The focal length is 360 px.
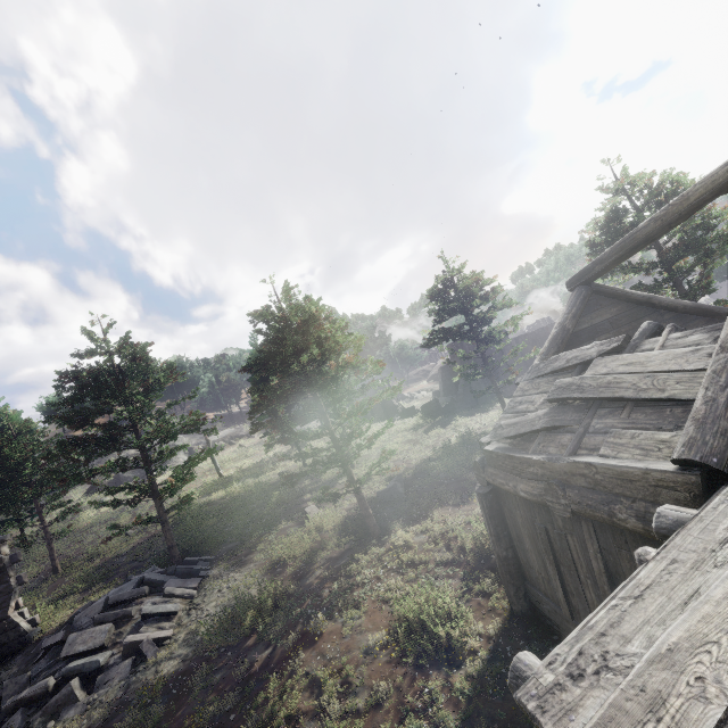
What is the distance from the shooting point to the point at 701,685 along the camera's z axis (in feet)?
6.49

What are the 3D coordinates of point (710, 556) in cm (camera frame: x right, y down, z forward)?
(250, 139, 263)

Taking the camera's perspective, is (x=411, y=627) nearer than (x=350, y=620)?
Yes

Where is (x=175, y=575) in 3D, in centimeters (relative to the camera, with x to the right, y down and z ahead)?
(-733, 822, 1417)

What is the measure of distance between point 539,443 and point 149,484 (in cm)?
1520

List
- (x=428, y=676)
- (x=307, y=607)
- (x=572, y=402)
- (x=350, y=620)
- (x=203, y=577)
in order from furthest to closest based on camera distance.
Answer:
1. (x=203, y=577)
2. (x=307, y=607)
3. (x=350, y=620)
4. (x=428, y=676)
5. (x=572, y=402)

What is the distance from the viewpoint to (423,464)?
19141 millimetres

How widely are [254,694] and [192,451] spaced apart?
44.9 meters

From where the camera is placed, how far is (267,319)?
1349 centimetres

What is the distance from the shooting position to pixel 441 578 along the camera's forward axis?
9.61 metres

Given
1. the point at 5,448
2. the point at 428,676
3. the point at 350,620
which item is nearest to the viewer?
the point at 428,676

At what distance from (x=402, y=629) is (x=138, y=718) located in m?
6.35

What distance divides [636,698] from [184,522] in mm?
24529

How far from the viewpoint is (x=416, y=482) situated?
55.8 feet

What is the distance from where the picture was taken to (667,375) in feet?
15.3

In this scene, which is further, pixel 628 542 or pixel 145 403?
pixel 145 403

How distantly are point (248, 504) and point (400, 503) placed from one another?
11004 mm

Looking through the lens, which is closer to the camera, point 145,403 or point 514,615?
point 514,615

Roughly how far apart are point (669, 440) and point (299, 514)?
15.6 metres

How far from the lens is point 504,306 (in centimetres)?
2233

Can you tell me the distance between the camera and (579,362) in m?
6.58

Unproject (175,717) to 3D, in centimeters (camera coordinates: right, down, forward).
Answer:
(-417, 783, 807)

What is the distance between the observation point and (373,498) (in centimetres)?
1611
